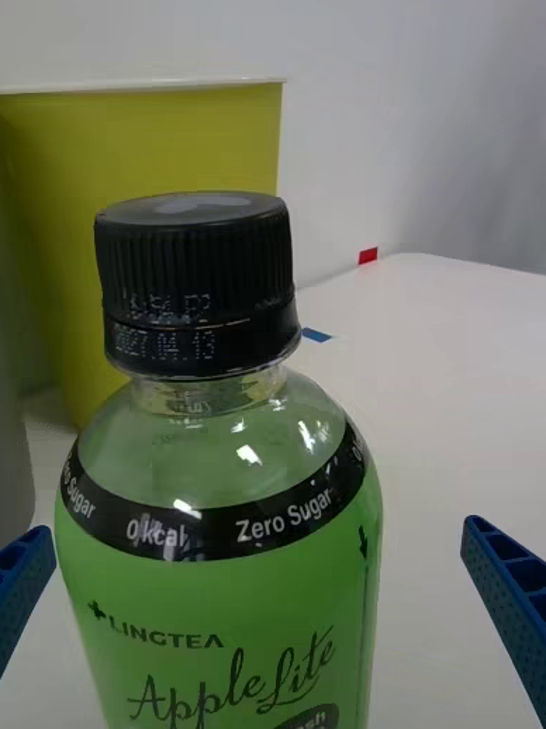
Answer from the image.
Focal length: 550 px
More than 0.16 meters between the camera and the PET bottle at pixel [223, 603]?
No

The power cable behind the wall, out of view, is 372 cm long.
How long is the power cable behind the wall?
The power cable behind the wall is 372 cm long.

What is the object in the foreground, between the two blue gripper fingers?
a bottle of green drink

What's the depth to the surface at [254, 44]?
0.53 meters

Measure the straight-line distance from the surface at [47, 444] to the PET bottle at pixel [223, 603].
0.36 meters

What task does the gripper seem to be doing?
The gripper seems to be moving in to grasp a bottle of green drink.

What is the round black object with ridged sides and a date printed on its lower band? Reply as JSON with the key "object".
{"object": "bottle cap"}

